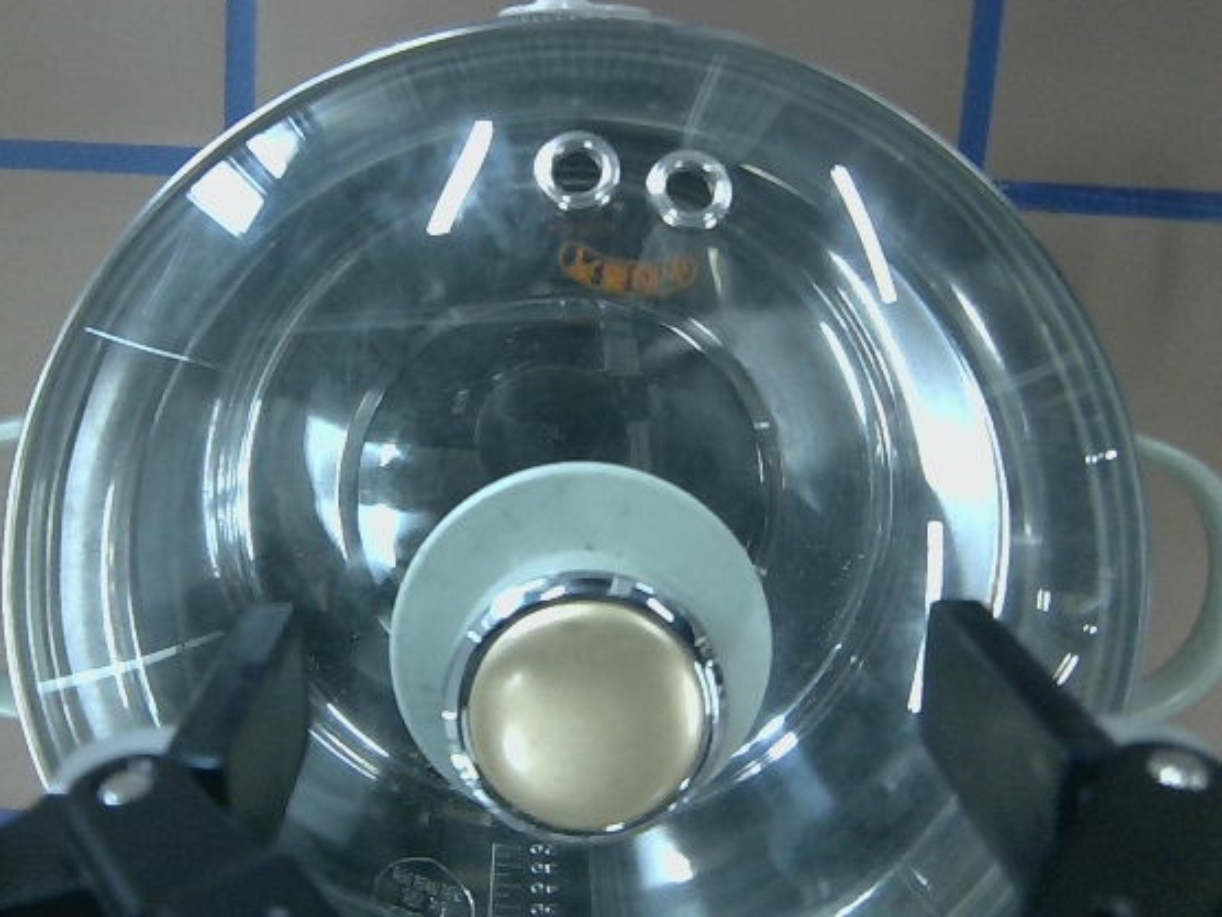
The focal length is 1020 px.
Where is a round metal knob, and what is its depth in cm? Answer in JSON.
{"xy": [583, 709], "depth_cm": 13.0}
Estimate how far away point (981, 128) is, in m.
0.33
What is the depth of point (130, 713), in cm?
20.3
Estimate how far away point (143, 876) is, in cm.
8.7
